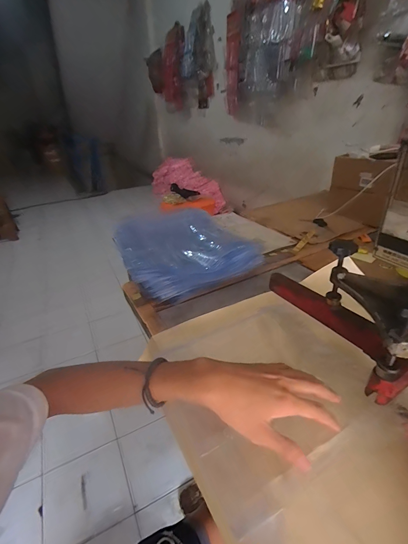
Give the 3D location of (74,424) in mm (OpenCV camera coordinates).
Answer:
(-580, 685, 1254)

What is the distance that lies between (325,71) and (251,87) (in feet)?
2.093

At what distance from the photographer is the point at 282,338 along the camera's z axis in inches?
18.57

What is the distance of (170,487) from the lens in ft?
3.485

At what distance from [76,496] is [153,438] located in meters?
0.333

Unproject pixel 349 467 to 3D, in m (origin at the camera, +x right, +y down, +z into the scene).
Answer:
(0.157, 0.211, 0.301)

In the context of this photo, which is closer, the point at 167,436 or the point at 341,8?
the point at 167,436

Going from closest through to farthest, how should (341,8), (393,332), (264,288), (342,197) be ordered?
(393,332) < (264,288) < (342,197) < (341,8)

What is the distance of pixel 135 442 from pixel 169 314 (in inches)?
37.33

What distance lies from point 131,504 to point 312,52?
2.723m

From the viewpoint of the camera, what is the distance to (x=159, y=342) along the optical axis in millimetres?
510

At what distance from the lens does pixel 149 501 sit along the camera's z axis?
3.399 feet

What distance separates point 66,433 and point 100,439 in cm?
15.3

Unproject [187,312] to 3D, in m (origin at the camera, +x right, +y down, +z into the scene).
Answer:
(-0.034, 0.083, 0.572)

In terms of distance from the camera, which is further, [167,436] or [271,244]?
[167,436]

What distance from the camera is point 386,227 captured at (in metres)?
0.556

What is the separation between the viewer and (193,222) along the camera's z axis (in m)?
0.861

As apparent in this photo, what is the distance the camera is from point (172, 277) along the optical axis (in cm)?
58.3

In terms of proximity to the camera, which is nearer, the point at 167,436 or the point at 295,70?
the point at 167,436

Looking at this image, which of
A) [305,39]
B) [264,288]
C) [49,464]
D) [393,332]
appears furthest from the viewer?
[305,39]

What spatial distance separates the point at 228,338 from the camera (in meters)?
0.484

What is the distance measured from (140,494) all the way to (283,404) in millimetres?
1078

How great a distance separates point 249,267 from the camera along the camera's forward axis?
0.654 meters
